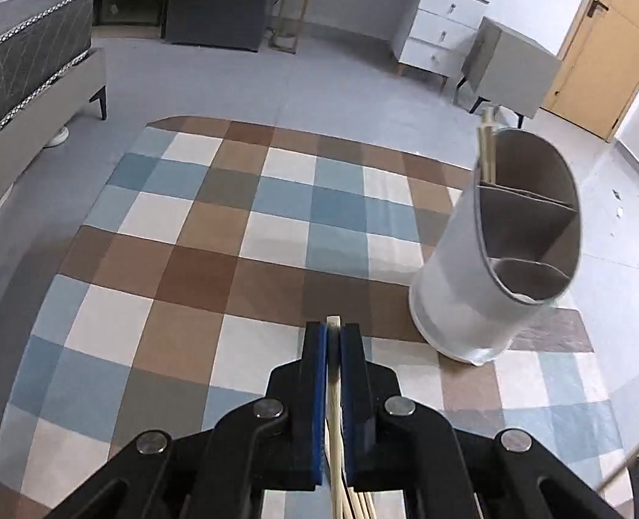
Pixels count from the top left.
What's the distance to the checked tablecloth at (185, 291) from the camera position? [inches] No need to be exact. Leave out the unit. 12
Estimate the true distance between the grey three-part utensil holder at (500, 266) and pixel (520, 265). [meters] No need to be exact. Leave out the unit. 0.02
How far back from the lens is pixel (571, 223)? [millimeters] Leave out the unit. 254
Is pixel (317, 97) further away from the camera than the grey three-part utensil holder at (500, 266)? yes
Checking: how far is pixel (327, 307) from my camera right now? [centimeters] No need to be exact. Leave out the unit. 32
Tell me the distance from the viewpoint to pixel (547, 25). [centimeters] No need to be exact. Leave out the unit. 168
